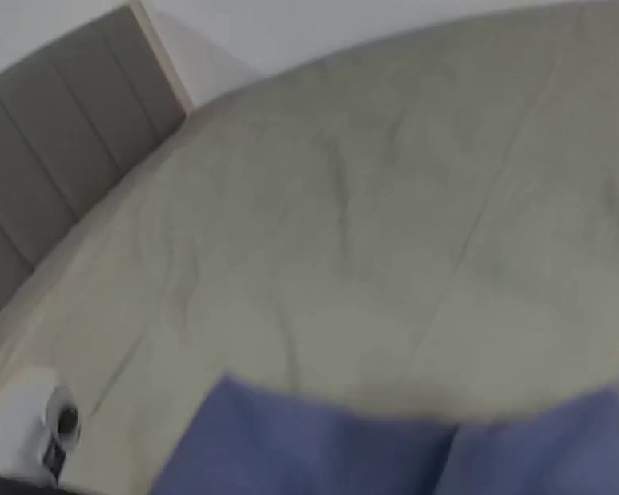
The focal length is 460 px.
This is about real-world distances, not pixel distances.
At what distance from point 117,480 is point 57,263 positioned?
549mm

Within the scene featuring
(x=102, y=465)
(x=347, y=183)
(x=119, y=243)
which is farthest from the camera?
(x=119, y=243)

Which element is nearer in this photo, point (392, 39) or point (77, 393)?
point (77, 393)

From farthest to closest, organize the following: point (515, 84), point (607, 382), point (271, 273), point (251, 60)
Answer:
point (251, 60)
point (515, 84)
point (271, 273)
point (607, 382)

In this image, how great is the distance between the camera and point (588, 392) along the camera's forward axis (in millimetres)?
157

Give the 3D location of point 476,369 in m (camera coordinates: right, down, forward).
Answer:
(0.076, 0.056, 0.194)

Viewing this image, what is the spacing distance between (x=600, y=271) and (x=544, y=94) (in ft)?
0.905

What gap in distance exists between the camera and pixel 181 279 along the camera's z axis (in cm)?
40.5

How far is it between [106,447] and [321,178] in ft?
0.963

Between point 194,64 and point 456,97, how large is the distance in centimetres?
92.4

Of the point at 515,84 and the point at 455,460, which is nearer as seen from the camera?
the point at 455,460

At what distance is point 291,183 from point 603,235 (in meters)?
0.305

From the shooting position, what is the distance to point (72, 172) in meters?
0.897

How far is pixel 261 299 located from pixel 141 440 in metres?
0.124

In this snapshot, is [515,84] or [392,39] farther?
[392,39]

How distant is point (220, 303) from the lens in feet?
1.117

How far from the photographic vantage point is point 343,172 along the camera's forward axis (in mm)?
427

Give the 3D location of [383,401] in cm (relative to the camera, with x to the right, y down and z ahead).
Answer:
(3.4, 7.2, 20.4)

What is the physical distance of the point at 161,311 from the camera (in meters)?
0.377

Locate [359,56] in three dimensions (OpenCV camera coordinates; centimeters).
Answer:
(8.1, -38.5, 87.7)

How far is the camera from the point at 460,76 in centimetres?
53.9

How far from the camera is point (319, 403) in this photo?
8.74 inches

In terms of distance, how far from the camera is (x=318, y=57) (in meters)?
1.055
